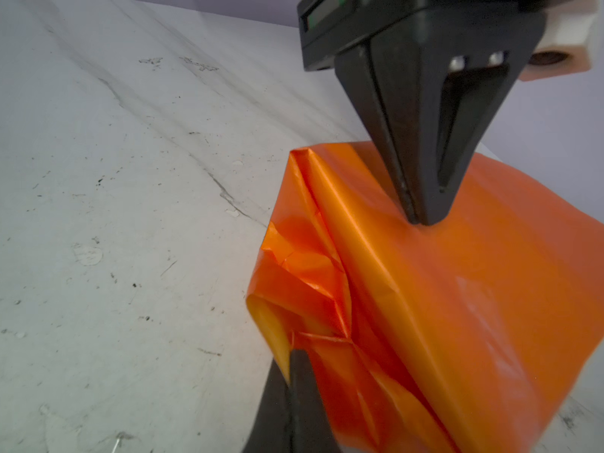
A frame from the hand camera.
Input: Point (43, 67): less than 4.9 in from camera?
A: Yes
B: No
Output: B
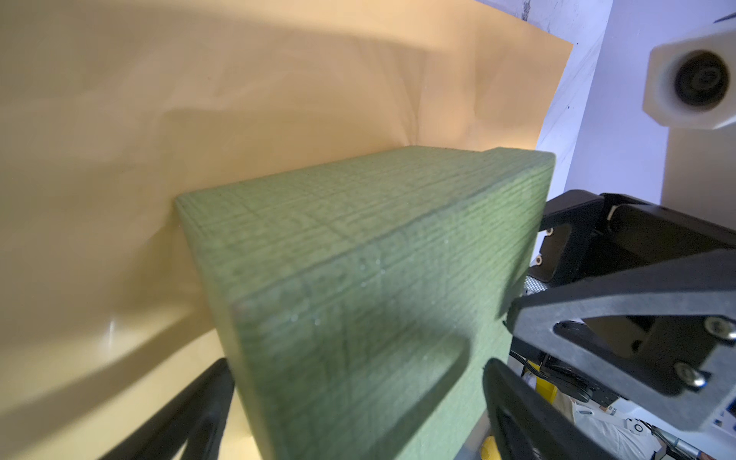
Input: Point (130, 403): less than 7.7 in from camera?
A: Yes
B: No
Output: A
